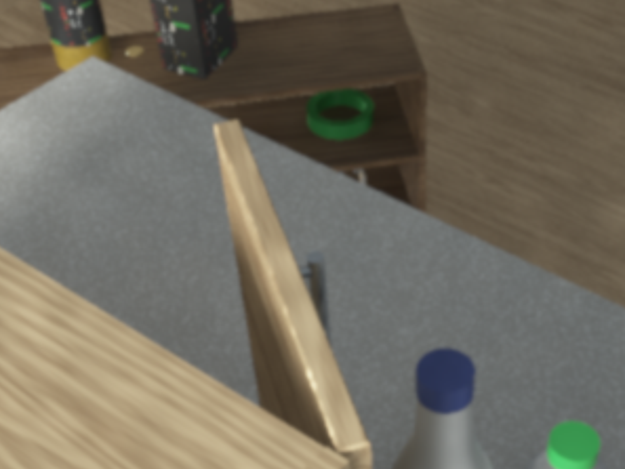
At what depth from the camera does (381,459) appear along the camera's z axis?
0.785m

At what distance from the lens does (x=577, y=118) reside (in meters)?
2.617

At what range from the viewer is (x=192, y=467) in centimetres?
43.7

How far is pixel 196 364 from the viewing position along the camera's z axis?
0.869 m

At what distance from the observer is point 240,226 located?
0.604 meters

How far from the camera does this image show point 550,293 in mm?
903

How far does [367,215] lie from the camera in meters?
0.994
